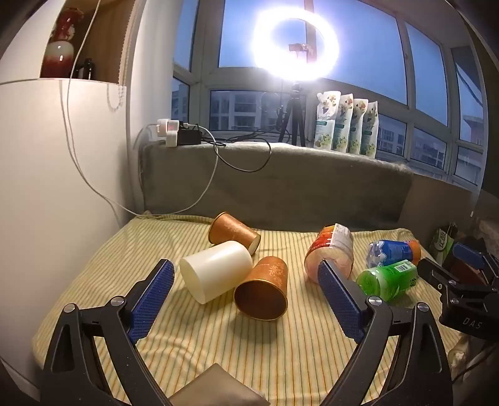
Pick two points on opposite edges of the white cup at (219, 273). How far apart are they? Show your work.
Real span: about 6.8 cm
Endpoints: (207, 248), (228, 290)
Span in pixels = sqrt((228 - 207)^2 + (290 - 248)^2) = 47 px
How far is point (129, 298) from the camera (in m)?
0.069
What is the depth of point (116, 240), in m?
0.375
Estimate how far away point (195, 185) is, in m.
0.496
